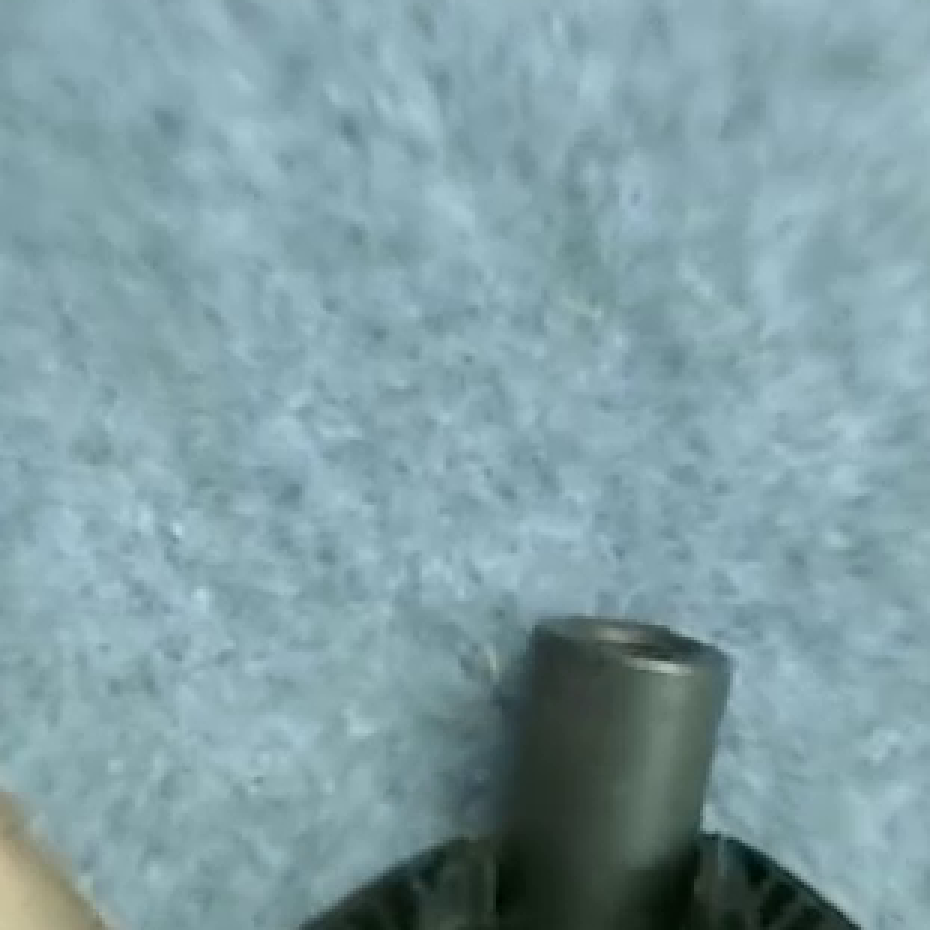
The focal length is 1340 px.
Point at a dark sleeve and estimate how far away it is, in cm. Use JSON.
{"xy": [608, 787], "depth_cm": 11.2}
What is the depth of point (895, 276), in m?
0.121
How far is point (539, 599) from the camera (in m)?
0.128
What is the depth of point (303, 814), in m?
0.133
